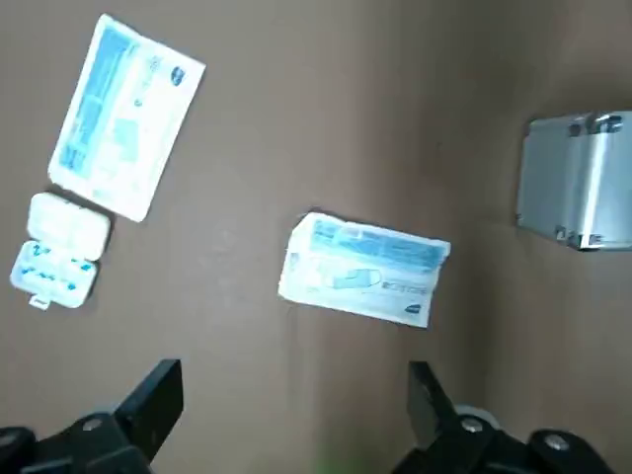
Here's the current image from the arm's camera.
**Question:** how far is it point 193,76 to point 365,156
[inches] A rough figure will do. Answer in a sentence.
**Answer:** A straight line from point 193,76 to point 365,156 would be 11 inches long.

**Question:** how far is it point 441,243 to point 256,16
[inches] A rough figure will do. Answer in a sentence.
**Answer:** A straight line from point 441,243 to point 256,16 would be 17 inches long.

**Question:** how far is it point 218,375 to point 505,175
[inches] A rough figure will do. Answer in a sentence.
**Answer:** A straight line from point 218,375 to point 505,175 would be 22 inches long.

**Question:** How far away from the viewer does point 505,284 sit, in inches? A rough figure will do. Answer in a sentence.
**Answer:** In this image, the depth of point 505,284 is roughly 24 inches.

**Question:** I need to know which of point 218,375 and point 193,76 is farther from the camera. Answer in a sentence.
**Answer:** Of the pair point 218,375 and point 193,76, the one farther out is point 218,375.

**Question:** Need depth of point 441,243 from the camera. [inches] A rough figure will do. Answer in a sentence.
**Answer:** Point 441,243 has a depth from the camera of 23 inches.

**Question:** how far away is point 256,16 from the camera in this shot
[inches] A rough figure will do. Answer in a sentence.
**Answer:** The estimated depth of point 256,16 from the camera is 20 inches.

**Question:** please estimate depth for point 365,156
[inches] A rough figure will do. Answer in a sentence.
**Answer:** Point 365,156 has a depth from the camera of 22 inches.

